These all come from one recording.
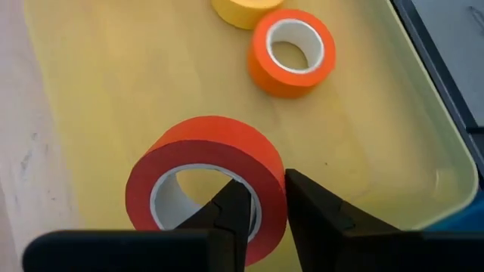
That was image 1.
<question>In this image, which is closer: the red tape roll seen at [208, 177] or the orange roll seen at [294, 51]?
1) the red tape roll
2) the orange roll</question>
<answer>1) the red tape roll</answer>
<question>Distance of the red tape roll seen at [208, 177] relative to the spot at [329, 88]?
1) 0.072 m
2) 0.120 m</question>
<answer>2) 0.120 m</answer>
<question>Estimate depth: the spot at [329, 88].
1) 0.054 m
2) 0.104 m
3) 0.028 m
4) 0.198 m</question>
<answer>4) 0.198 m</answer>
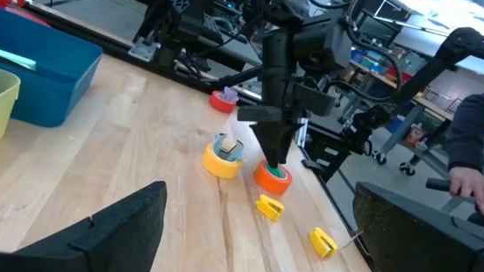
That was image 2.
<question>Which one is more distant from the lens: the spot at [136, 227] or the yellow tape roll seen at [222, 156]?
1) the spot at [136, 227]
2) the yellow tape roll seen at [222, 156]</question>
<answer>2) the yellow tape roll seen at [222, 156]</answer>
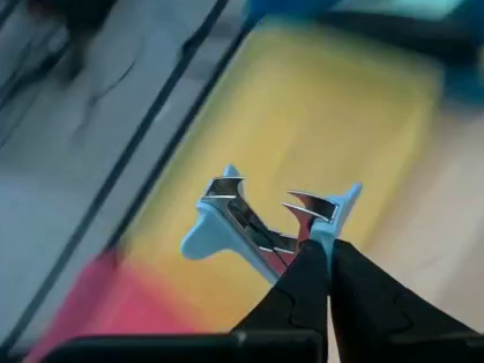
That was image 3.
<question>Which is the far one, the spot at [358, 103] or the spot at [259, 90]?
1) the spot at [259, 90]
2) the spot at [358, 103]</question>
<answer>1) the spot at [259, 90]</answer>
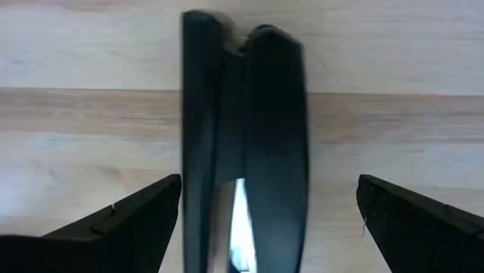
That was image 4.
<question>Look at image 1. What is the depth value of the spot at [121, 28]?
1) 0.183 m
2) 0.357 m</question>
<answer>1) 0.183 m</answer>
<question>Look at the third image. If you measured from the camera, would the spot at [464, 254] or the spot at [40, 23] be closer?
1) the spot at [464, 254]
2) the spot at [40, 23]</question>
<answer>1) the spot at [464, 254]</answer>
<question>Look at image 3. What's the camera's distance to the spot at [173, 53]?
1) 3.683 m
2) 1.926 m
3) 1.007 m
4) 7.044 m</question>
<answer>2) 1.926 m</answer>
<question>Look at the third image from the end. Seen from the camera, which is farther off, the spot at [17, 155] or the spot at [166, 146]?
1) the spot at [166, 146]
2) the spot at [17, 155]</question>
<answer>1) the spot at [166, 146]</answer>
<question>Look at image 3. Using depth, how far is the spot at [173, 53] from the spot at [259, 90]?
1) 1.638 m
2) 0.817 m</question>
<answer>1) 1.638 m</answer>
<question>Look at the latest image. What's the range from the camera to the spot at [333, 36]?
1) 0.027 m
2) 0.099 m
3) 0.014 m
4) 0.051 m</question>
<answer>2) 0.099 m</answer>
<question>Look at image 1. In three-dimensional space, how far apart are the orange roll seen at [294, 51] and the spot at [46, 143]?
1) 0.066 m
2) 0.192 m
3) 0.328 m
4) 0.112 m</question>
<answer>2) 0.192 m</answer>
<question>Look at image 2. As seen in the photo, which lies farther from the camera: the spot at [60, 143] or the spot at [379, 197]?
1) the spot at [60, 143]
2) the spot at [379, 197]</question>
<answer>1) the spot at [60, 143]</answer>
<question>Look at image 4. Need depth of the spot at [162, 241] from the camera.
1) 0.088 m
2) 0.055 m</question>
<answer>1) 0.088 m</answer>
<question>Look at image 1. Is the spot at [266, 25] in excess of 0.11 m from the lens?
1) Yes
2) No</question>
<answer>1) Yes</answer>
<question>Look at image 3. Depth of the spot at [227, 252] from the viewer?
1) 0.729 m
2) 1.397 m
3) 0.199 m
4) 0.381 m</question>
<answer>4) 0.381 m</answer>
